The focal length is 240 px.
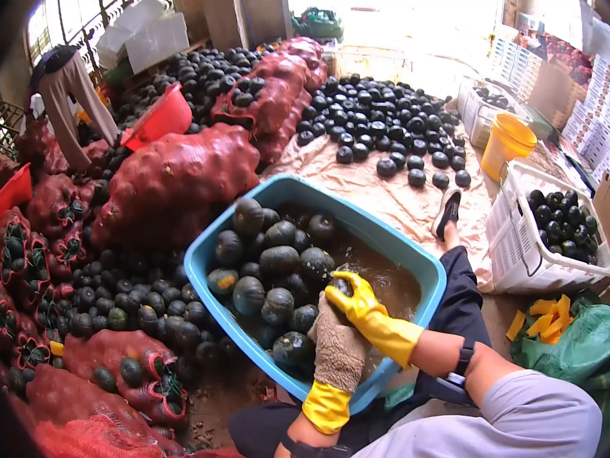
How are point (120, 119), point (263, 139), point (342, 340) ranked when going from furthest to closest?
point (120, 119), point (263, 139), point (342, 340)

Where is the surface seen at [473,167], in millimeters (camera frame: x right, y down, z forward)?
(947, -349, 1044)

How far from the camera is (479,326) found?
0.441 m

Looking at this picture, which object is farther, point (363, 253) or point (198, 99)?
point (198, 99)

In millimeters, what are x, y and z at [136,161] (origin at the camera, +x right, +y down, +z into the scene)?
(-704, -272, 758)

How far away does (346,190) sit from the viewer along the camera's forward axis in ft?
3.492

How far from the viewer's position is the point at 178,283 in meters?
0.943

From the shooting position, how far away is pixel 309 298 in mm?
585

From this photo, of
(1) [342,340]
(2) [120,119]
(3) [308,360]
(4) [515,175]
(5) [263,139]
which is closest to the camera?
(1) [342,340]

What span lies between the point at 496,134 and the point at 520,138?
159 millimetres

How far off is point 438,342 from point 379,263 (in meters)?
0.342

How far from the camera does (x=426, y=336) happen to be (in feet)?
1.061

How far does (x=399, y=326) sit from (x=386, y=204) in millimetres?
727

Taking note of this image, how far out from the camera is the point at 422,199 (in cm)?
99.0

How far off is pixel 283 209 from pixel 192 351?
1.814ft

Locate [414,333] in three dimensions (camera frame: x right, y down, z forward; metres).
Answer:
(0.183, 0.179, 0.338)

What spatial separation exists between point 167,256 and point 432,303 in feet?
3.348

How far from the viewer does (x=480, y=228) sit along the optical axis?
2.781 feet

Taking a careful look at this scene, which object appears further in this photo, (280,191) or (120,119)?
(120,119)

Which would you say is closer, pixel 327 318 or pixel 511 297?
pixel 327 318

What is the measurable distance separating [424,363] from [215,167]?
968 millimetres

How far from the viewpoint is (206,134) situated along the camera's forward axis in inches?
39.12

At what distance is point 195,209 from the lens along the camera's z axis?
3.074 ft
